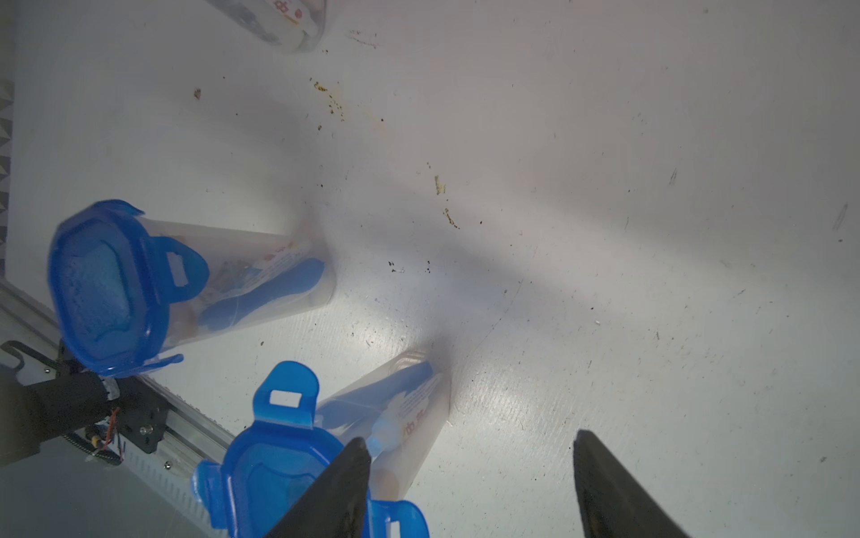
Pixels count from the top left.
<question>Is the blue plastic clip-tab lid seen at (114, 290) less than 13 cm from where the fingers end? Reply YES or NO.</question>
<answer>NO</answer>
